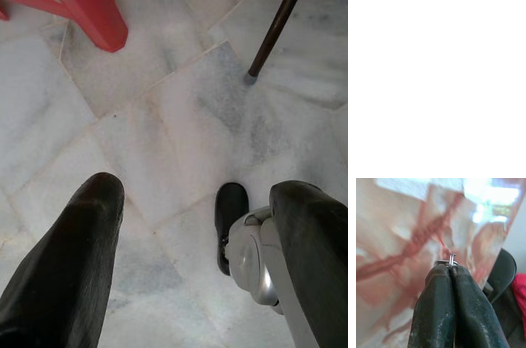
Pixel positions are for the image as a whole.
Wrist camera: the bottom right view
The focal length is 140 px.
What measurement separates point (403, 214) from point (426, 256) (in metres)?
0.045

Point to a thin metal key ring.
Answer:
[452, 259]

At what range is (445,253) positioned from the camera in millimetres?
151

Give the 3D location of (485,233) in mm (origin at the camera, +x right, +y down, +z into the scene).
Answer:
(59, -39, 193)

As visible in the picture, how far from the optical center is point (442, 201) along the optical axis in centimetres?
11.8

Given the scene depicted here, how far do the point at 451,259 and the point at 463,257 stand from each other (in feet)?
0.241

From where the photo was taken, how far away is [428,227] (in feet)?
0.399

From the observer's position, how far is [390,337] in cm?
14.8

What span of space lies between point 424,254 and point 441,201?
0.048 meters

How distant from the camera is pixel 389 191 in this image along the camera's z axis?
0.087m

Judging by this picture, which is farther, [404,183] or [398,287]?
[398,287]

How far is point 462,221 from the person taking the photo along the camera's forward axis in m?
0.149

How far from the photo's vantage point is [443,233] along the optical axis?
13.7 cm

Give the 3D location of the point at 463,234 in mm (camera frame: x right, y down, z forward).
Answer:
(25, -32, 161)

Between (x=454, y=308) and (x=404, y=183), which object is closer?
(x=454, y=308)

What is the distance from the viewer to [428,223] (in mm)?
120

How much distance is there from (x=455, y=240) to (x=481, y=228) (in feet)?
0.153

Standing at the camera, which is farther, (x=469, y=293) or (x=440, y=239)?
(x=440, y=239)
